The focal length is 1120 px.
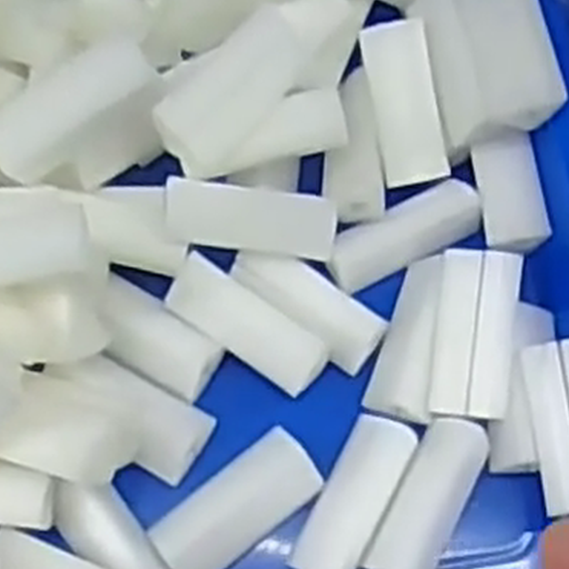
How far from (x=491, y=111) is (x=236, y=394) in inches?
4.09

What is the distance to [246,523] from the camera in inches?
11.67

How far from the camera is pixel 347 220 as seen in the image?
31.8 centimetres

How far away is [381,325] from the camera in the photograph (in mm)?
312

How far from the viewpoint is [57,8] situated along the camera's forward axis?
298mm

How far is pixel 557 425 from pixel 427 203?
0.075 m

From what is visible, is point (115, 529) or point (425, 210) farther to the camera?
point (425, 210)

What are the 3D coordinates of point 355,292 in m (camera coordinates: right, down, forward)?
(0.020, 0.002, 0.319)

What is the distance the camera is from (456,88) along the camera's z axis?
0.312 meters

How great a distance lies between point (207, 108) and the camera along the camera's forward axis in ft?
0.982

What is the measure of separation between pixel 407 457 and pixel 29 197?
0.393 feet

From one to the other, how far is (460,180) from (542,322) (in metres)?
0.047

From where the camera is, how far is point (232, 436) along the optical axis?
0.305 meters

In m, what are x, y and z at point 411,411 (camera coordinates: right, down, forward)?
(0.034, 0.034, 0.300)

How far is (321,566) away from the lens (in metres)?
0.288

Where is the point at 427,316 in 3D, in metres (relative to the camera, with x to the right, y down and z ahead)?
(0.039, 0.009, 0.305)

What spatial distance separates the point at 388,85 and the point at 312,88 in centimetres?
2.2

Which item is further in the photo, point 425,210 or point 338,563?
point 425,210

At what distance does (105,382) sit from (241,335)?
0.127 feet

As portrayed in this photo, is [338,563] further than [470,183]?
No

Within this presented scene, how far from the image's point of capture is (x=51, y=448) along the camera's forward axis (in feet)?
0.897
